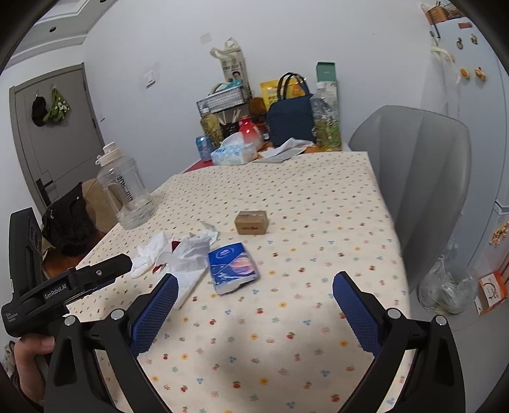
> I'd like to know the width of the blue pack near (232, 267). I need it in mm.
57 millimeters
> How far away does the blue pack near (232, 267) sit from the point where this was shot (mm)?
232 millimeters
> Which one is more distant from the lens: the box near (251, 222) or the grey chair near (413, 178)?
the grey chair
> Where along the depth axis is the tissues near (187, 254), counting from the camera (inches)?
9.5 inches
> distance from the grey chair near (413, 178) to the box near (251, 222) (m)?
0.523 meters
